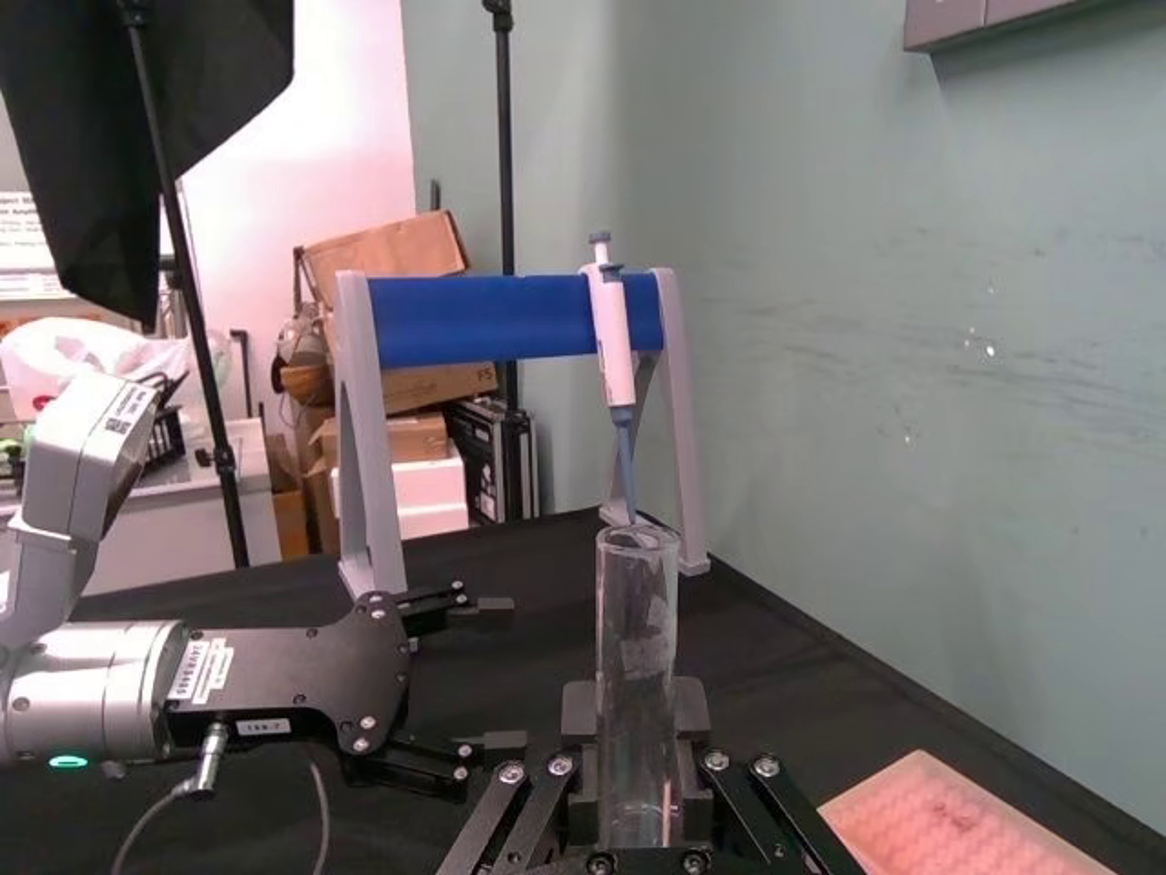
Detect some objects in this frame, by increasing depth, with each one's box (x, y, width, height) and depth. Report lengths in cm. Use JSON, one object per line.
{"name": "pink pipette tip box", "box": [820, 751, 295, 124], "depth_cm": 31.9}
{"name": "white pipette", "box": [581, 232, 55, 293], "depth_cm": 59.3}
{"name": "blue and gray pipette stand", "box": [330, 235, 379, 359], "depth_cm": 64.1}
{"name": "black softbox light", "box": [0, 0, 293, 326], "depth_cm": 87.3}
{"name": "black light stand", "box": [483, 0, 36, 412], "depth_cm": 98.3}
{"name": "white plastic bag", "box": [0, 317, 230, 104], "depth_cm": 115.6}
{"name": "black box", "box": [445, 397, 94, 128], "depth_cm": 164.8}
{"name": "white box", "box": [330, 441, 138, 99], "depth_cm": 170.2}
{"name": "cardboard box", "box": [304, 211, 193, 203], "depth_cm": 170.6}
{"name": "cardboard box", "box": [312, 412, 136, 55], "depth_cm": 173.9}
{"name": "cardboard box", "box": [302, 458, 39, 98], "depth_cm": 182.8}
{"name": "cardboard box", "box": [273, 490, 37, 71], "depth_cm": 197.8}
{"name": "cardboard box", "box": [264, 434, 35, 60], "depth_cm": 218.0}

